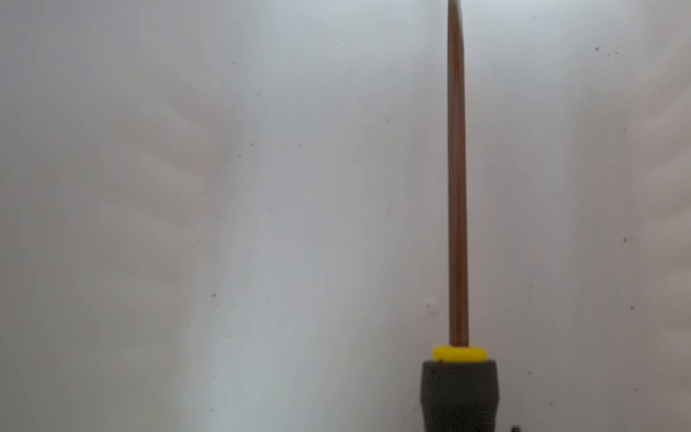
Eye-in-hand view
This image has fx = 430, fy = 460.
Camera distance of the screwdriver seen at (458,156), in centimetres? Roughly 12.1 cm.
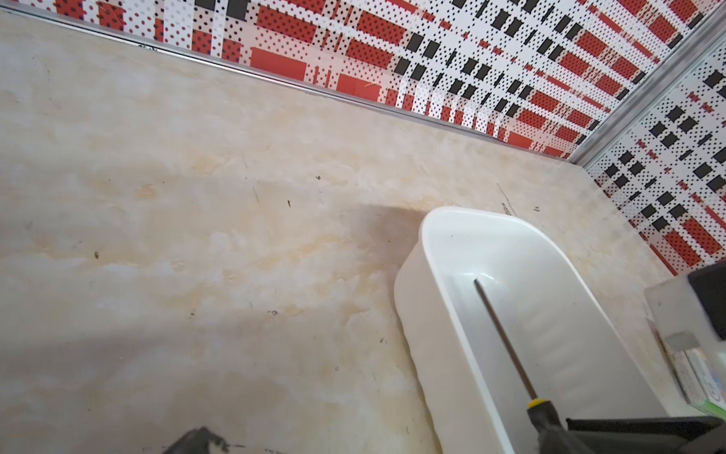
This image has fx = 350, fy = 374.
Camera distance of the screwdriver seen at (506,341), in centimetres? Roughly 29.8 cm.
